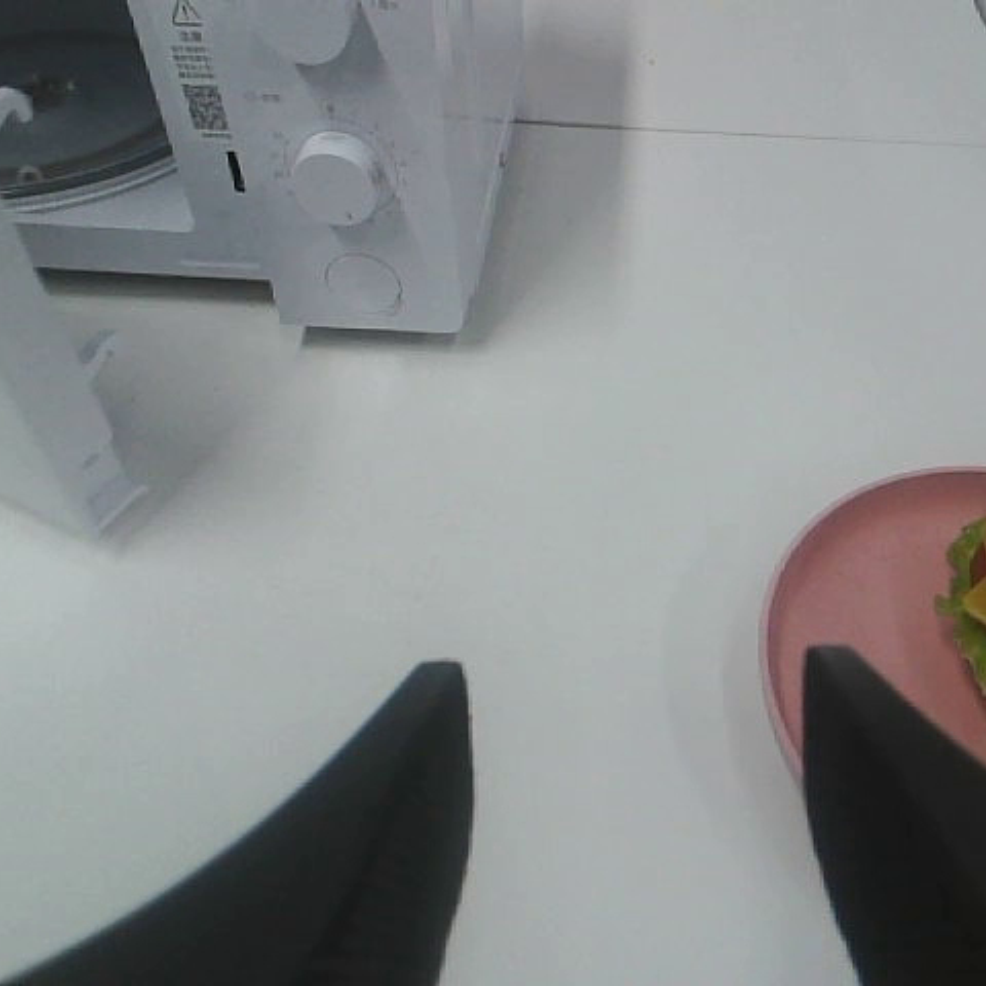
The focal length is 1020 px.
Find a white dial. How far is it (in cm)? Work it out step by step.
Position in the image: (339, 175)
Endpoints: (307, 210), (371, 146)
Apparent size = sqrt((371 - 307)**2 + (210 - 146)**2) = 91 px
True size ~ 4.0 cm
Distance from the camera = focal length * true size / apparent size = 1020 * 4.0 / 91 = 44.8 cm
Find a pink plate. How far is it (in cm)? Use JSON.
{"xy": [859, 584], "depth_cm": 42.5}
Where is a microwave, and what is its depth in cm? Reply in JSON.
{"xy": [298, 144], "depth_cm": 44.3}
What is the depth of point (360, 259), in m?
0.488
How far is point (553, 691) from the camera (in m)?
0.398
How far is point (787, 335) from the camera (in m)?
0.552
